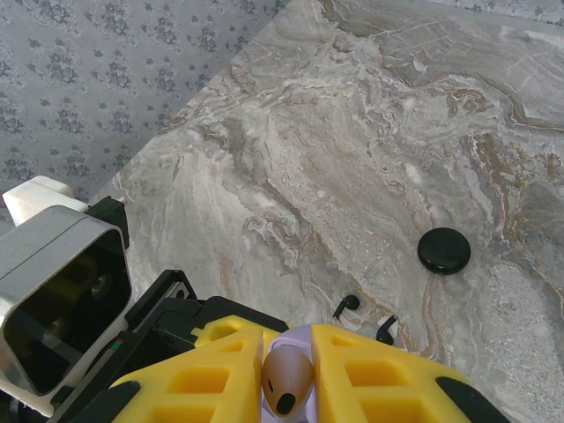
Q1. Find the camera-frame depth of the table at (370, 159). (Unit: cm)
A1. 44.3 centimeters.

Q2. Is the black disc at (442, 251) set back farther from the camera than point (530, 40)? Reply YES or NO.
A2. NO.

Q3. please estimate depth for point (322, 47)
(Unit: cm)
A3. 58.2 centimeters.

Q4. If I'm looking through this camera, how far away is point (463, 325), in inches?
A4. 12.6 inches.

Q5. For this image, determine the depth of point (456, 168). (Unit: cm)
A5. 39.4 centimeters.

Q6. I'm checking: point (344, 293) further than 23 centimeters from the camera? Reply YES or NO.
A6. YES.

